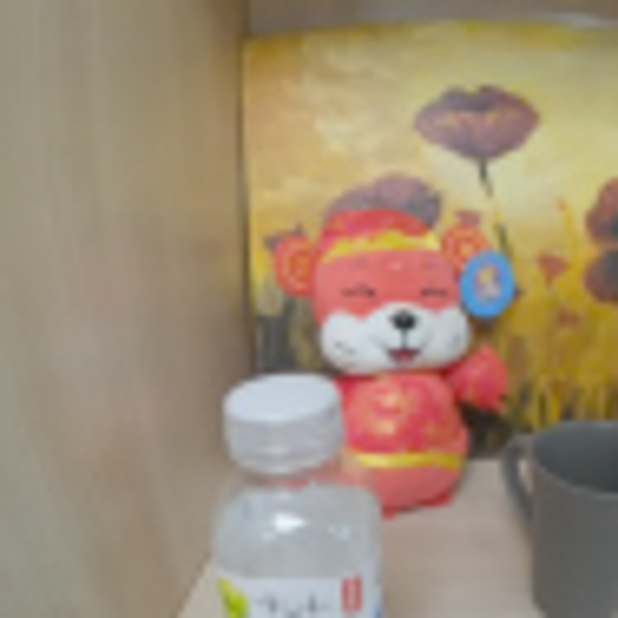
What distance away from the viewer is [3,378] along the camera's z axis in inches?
8.04

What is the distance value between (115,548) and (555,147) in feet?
1.501

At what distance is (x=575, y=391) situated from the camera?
46.0cm

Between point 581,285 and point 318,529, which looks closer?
point 318,529

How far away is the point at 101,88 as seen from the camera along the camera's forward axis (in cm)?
28.2

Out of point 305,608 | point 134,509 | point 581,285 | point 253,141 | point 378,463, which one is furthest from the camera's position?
point 253,141

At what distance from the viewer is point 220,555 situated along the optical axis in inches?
7.57

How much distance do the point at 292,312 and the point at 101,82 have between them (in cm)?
27.9

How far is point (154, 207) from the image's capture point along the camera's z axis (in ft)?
1.137

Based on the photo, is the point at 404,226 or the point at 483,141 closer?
the point at 404,226

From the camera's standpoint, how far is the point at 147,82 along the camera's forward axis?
13.18 inches

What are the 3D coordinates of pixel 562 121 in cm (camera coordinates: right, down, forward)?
(22.0, -17.6, 45.8)

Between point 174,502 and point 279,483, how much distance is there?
0.612ft

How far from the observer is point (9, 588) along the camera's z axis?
0.186m

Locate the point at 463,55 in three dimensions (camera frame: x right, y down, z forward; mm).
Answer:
(137, -237, 475)

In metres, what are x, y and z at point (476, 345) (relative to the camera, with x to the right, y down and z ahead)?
(0.142, 0.027, 0.476)

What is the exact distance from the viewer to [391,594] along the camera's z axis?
0.332 meters

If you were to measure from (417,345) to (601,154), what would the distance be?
25.9 cm

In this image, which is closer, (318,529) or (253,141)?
(318,529)

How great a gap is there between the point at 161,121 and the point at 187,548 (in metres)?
0.284

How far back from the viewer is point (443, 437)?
1.324ft

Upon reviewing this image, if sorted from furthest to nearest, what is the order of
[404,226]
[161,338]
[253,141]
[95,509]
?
[253,141] → [404,226] → [161,338] → [95,509]

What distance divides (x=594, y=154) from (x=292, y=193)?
0.893 ft
